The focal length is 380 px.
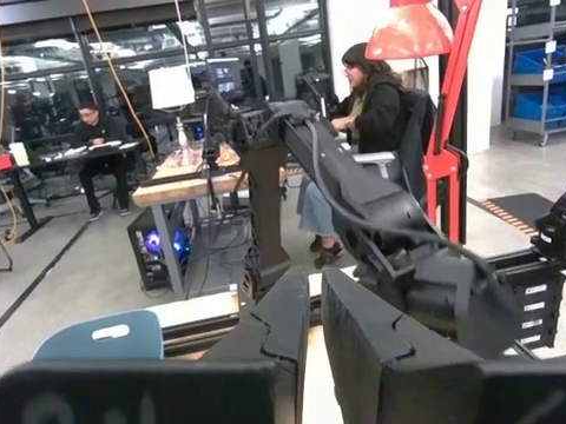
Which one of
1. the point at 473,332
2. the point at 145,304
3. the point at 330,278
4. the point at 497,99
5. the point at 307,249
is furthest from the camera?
the point at 497,99

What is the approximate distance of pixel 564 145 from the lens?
14.348 feet

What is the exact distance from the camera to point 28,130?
4442mm

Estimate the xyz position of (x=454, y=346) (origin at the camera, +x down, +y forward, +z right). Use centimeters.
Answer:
(2.2, 6.1, 2.8)

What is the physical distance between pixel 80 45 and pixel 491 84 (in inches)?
186.84

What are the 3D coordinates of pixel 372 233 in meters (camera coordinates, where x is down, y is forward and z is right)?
(0.020, 0.349, 0.081)

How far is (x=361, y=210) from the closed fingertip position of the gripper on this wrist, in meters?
0.26

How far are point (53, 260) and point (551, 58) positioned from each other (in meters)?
5.65

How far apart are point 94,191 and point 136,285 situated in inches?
77.67

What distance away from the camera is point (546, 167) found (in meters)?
3.81

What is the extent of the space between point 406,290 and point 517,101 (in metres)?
5.38

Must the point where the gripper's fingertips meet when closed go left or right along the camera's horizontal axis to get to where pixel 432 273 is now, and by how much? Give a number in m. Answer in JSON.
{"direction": "right", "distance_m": 0.114}

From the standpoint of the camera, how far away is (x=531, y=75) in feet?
14.61

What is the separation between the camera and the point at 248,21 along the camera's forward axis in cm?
441.3

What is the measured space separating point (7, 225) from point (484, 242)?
4.84 meters

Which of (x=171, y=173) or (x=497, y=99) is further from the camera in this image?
(x=497, y=99)

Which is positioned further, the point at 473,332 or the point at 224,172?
the point at 224,172

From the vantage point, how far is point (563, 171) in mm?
3631

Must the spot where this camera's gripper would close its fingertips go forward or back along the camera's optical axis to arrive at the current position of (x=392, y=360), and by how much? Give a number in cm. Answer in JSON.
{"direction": "back", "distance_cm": 5.1}

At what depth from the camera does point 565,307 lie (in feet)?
6.30

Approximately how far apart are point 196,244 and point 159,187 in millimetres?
1011

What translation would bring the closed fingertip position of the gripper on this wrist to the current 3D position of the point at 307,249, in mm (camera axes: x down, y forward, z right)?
(247, 2630, 163)

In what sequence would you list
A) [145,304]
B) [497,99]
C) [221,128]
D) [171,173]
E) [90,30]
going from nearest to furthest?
[221,128] < [171,173] < [145,304] < [90,30] < [497,99]

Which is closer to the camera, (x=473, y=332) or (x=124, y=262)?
(x=473, y=332)

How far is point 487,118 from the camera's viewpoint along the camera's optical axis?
4530 mm

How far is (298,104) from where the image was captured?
0.48 meters

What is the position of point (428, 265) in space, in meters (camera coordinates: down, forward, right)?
(0.045, 0.319, 0.122)
